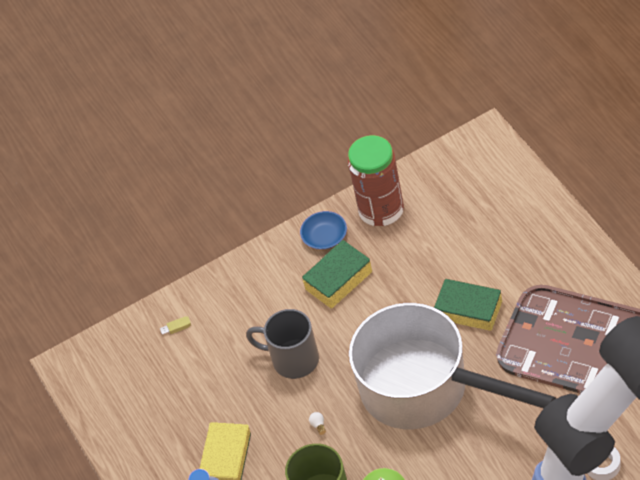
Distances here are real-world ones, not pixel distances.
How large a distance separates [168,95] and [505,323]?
1.488 metres

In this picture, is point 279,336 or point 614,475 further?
point 279,336

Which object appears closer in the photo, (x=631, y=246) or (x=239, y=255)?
(x=239, y=255)

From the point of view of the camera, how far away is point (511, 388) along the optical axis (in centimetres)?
296.0

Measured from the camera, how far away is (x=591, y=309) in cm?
315.6

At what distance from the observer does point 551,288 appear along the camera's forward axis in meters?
3.182

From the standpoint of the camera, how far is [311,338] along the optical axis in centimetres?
311.9

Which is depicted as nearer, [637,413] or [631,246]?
[637,413]

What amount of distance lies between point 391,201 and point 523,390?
0.464 m

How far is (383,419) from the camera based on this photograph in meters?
3.077

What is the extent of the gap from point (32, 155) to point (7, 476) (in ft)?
2.643

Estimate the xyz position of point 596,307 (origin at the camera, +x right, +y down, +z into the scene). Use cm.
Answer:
(43.1, 10.5, 315.7)

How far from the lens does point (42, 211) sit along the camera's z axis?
14.091ft

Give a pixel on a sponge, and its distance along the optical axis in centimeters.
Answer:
[337, 274], 322.9 centimeters

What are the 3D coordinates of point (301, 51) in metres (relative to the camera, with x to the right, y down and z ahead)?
(-0.041, -0.415, 4.464)

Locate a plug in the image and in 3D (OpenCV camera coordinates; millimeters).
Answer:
[176,326], at (-230, 138, 3244)

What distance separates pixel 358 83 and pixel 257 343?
51.95 inches

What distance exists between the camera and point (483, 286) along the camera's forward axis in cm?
317.8

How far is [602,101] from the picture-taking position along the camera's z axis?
425.3cm
